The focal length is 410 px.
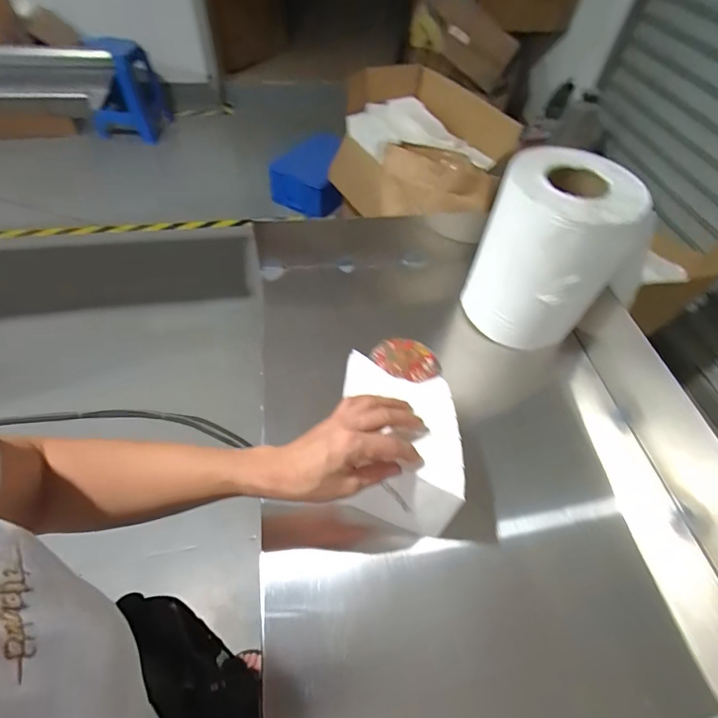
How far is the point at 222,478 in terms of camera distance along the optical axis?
357 mm

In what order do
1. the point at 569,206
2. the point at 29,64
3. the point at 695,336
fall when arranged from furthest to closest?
the point at 695,336, the point at 29,64, the point at 569,206

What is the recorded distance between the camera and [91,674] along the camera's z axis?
8.14 inches

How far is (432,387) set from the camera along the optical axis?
45.2 centimetres

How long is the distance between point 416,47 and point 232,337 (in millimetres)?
1735

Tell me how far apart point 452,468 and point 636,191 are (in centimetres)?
41.8

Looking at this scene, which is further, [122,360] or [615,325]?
[122,360]

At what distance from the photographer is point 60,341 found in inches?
70.15

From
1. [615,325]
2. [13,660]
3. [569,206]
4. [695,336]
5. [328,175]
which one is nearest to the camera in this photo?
[13,660]

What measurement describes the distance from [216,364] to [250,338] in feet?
0.681

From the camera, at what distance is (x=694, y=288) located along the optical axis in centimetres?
115.4

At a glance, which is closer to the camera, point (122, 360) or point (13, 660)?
point (13, 660)

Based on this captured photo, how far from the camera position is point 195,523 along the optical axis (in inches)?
51.27

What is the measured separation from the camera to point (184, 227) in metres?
2.288

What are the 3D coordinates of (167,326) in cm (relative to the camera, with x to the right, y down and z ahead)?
(-87.4, -14.9, 188.2)

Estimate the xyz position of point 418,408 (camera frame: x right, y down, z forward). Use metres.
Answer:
(0.064, 0.054, 0.441)

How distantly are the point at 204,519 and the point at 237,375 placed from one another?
82.4 cm

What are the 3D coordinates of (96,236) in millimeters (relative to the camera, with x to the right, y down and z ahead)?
(-1367, -637, 2144)

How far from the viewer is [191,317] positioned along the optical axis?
1.903m

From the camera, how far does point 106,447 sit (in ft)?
1.202

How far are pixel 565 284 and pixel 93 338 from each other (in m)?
1.949

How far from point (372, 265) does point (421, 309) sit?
0.175 m

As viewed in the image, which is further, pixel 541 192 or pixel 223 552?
pixel 223 552
